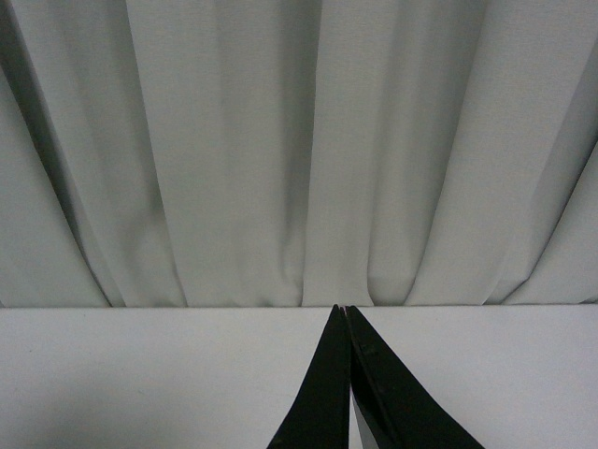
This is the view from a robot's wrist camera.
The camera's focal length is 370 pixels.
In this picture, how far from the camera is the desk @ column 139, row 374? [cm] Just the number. 38.9
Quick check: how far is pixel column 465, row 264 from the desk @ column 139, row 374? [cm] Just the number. 36.5
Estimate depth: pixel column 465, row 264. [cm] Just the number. 39.7
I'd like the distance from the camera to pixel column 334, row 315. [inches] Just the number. 3.6
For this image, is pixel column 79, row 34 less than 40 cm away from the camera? yes
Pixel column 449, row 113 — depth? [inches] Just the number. 12.3
